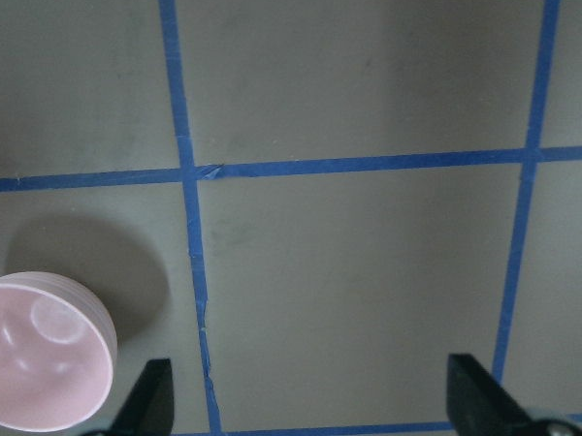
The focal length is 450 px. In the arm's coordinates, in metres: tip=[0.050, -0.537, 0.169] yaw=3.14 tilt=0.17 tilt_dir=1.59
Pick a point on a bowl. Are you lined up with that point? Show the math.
Bowl: at (40, 334)
Spot straight below the gripper: (290, 223)
Error right in the image ≈ -0.200 m
Error up in the image ≈ -0.091 m
Image right, in the arm's axes = (cos(yaw), sin(yaw)) = (cos(3.14), sin(3.14)) = (-1.000, 0.002)
Image up, in the arm's axes = (-sin(yaw), cos(yaw)) = (-0.002, -1.000)
Move = error right × image right + error up × image up = -0.200 × (-1.000, 0.002) + (-0.091) × (-0.002, -1.000) = (0.200, 0.091) m
Goal = tip + move = (0.050, -0.537) + (0.200, 0.091) = (0.250, -0.446) m
Length of the move = √(0.200² + 0.091²) = 0.220 m
Lined up (within 0.02 m)? 0.220 ≥ 0.02, so no
